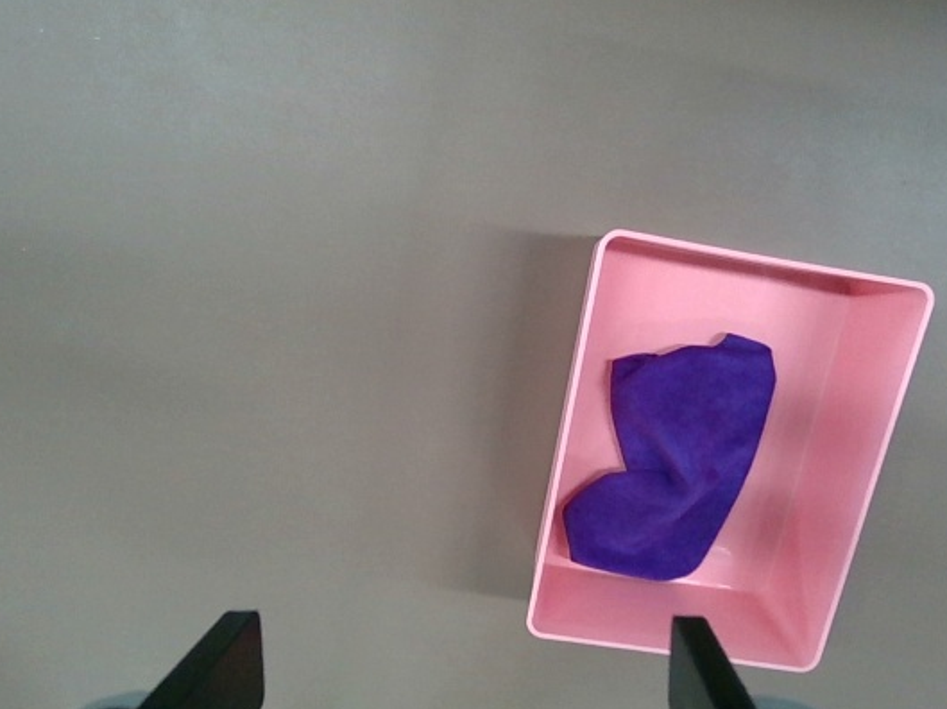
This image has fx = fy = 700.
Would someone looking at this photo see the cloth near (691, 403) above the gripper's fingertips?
yes

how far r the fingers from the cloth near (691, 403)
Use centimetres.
43.8 cm

